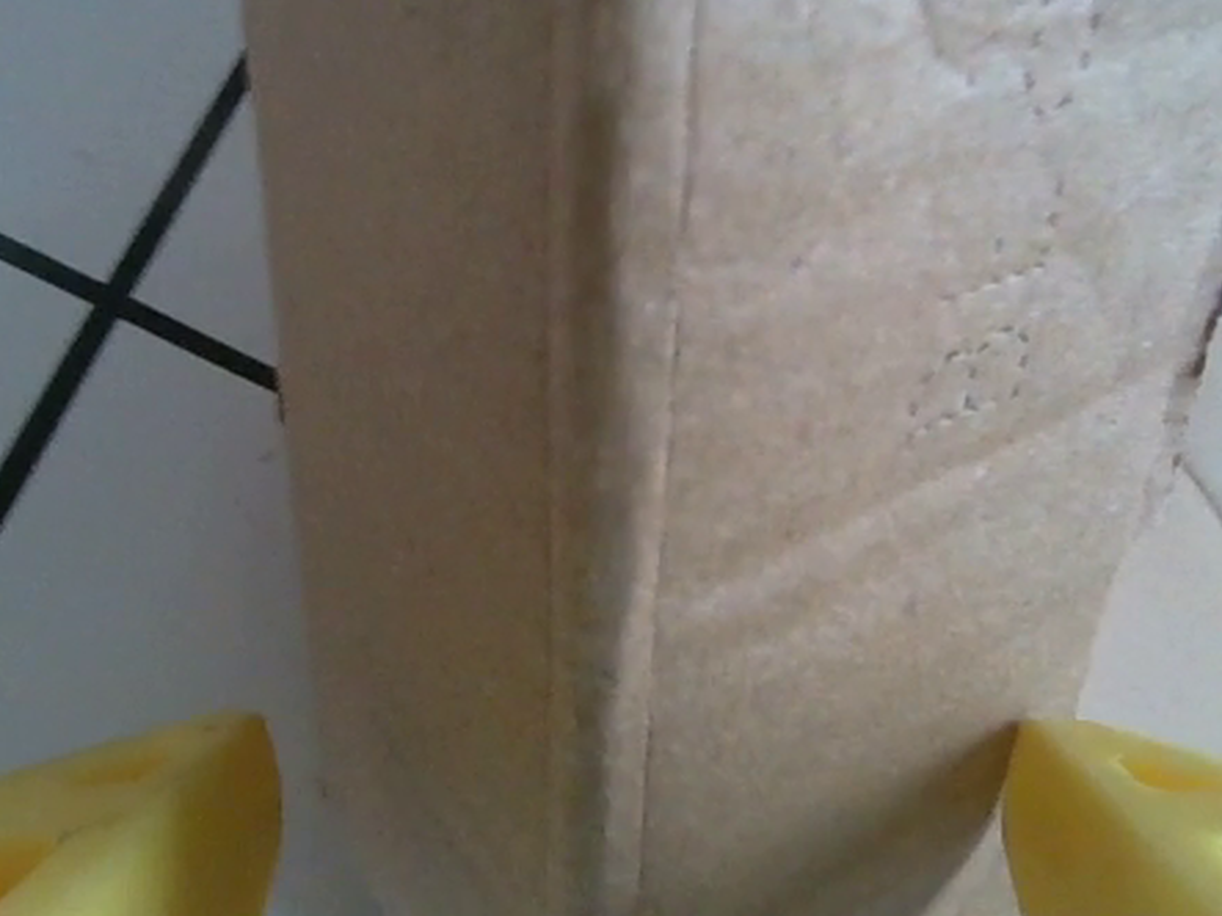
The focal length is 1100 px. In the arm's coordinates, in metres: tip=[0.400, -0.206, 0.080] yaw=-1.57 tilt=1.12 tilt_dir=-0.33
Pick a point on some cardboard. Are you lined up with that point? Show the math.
Cardboard: at (770, 92)
Going straight down, the gripper lands at: (642, 770)
Error right in the image ≈ -0.031 m (as if seen from straight overhead; perspective puts the point's pixel right of the landing spot)
Error up in the image ≈ 0.016 m
Image right, in the arm's axes = (cos(yaw), sin(yaw)) = (cos(-1.57), sin(-1.57)) = (0.001, -1.000)
Image up, in the arm's axes = (-sin(yaw), cos(yaw)) = (1.000, 0.001)
Move = error right * image right + error up * image up = -0.031 * (0.001, -1.000) + 0.016 * (1.000, 0.001) = (0.016, 0.031) m
Target = tip + move = (0.400, -0.206) + (0.016, 0.031) = (0.416, -0.175) m
Distance to move = sqrt(0.016^2 + 0.031^2) = 0.035 m
Lined up (within 0.02 m)? 0.035 >= 0.02, so no
